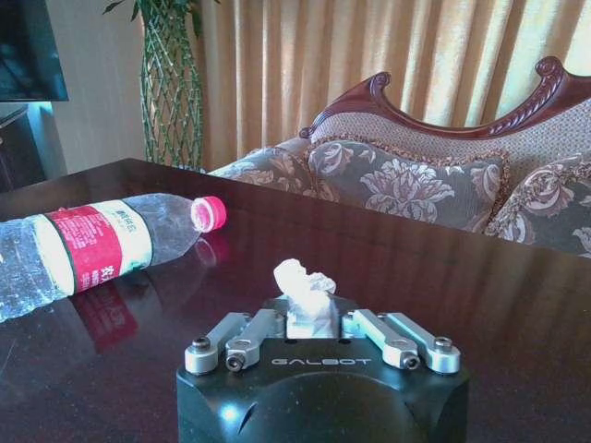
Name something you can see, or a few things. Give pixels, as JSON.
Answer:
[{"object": "crumpled white paper wad", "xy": [304, 285]}]

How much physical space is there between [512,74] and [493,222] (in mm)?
936

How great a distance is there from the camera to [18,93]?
179.0 cm

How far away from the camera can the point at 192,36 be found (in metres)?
1.942

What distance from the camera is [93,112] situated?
91.26 inches

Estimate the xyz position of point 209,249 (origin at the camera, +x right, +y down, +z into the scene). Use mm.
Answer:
(-73, 23, 323)

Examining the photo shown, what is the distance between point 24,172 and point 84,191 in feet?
6.243

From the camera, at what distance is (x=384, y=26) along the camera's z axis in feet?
6.084

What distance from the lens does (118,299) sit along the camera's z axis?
0.259 meters

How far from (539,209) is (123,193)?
115.1cm

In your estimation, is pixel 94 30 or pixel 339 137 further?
pixel 94 30

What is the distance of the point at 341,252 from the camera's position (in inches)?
12.80

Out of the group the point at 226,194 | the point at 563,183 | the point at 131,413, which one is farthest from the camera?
the point at 563,183

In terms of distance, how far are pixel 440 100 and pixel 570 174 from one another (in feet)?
3.096

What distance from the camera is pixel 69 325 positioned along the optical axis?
0.234 meters

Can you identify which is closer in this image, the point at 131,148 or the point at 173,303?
the point at 173,303

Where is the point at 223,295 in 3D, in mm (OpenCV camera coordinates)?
(-49, 53, 264)

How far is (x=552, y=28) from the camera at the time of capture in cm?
155.3
